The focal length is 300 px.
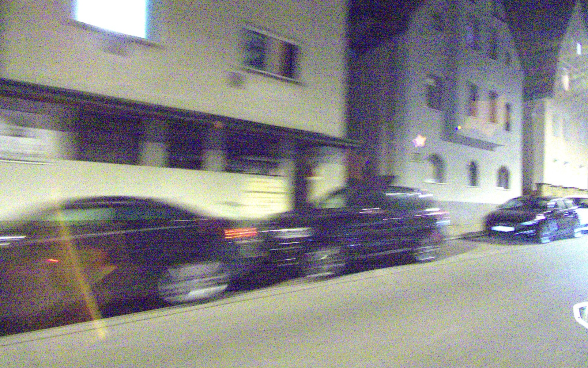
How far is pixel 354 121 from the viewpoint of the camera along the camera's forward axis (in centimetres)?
1482

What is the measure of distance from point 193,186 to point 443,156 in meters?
10.9

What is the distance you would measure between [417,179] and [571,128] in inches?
674

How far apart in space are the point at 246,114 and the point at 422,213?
17.9ft

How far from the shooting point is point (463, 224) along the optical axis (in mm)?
13609

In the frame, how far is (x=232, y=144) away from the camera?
586 inches

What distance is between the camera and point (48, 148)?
6412 mm

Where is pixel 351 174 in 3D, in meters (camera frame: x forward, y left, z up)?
(14.83, -2.71, 0.56)

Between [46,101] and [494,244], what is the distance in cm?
1216

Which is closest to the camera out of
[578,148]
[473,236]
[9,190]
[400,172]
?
[9,190]

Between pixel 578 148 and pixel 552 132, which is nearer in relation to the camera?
pixel 552 132

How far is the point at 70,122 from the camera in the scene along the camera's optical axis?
7.21 m

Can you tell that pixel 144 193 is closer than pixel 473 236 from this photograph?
Yes

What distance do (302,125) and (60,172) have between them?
642 cm

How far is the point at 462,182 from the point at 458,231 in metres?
3.93

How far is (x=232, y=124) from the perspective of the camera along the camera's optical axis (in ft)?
25.4

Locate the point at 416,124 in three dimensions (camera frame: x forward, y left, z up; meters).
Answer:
(12.59, -5.04, 2.48)

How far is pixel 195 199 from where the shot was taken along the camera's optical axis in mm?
7954

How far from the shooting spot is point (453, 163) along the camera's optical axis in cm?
1383

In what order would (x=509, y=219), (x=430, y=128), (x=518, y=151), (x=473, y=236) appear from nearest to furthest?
(x=509, y=219) → (x=473, y=236) → (x=430, y=128) → (x=518, y=151)

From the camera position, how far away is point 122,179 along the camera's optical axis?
7083mm

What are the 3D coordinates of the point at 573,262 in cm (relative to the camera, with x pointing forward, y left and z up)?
(665, -611, -161)

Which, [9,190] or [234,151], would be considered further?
[234,151]
